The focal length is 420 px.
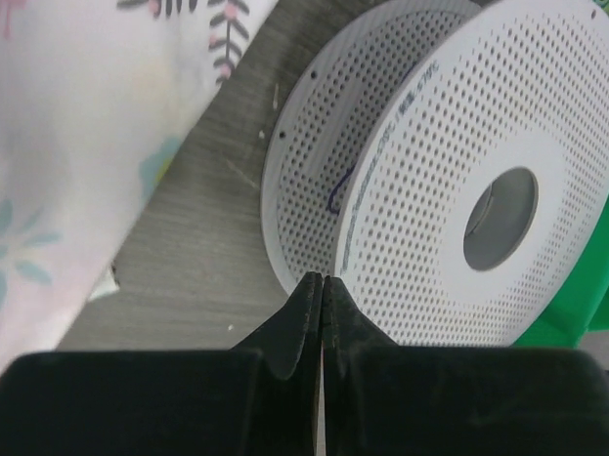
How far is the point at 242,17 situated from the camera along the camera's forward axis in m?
0.155

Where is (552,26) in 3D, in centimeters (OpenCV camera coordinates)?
(9.8, -8.0, 16.1)

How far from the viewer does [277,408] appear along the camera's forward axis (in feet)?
0.151

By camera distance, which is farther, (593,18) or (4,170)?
(593,18)

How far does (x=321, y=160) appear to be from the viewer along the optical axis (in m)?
0.209

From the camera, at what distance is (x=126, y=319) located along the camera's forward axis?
0.633ft

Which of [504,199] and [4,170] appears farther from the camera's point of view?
[504,199]

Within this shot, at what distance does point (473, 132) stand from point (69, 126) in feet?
0.459

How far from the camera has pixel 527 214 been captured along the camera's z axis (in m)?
0.214

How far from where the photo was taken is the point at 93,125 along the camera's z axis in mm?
134

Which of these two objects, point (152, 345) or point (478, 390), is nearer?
point (478, 390)

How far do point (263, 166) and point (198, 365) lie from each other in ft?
0.553

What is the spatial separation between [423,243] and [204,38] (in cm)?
11.3

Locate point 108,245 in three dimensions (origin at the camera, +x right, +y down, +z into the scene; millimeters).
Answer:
(-69, 6, 154)

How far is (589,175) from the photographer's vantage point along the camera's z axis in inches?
8.74

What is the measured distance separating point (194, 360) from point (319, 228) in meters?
0.189

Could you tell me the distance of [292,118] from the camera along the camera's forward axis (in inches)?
7.58

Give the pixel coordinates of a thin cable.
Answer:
(330,200)
